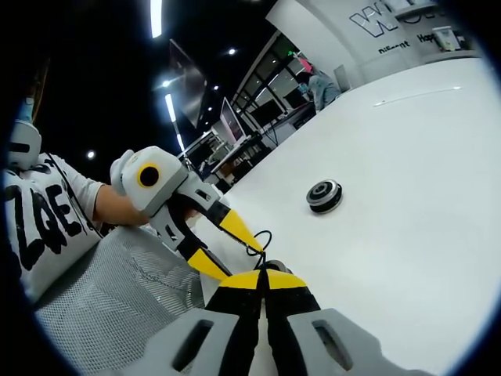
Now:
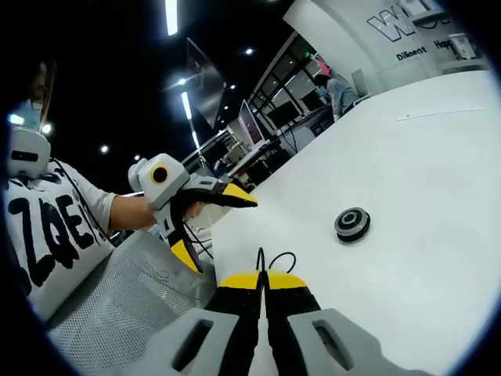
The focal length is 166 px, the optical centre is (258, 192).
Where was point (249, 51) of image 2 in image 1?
[232, 51]
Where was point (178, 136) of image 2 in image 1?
[162, 139]
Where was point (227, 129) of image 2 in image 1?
[211, 131]
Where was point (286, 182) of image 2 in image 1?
[265, 172]
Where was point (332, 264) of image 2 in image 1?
[306, 235]
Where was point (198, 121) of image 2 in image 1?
[182, 123]
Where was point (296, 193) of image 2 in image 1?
[274, 179]
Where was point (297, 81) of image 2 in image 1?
[281, 79]
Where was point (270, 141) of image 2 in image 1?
[251, 136]
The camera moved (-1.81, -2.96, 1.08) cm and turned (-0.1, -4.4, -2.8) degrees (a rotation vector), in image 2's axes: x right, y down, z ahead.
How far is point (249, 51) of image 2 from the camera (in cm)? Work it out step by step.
Same point in image 1: (232, 51)
Lens distortion: too large to triangulate
Depth by eye ≈ 258.2 cm
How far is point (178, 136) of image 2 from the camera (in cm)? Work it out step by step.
Same point in image 1: (162, 139)
Lens distortion: too large to triangulate
Depth by eye ≈ 406.4 cm
